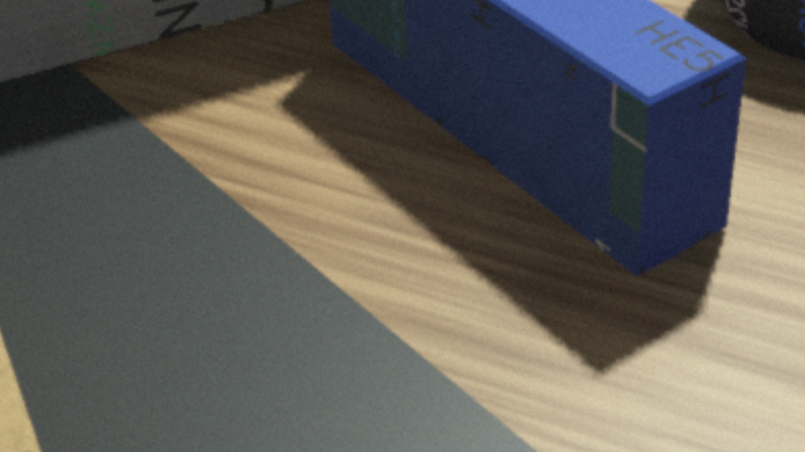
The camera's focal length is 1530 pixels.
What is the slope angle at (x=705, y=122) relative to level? 90°
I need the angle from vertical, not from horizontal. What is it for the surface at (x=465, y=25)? 0°
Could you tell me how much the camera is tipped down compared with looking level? 39°
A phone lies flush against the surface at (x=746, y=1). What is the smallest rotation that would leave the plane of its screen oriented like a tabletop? 73°
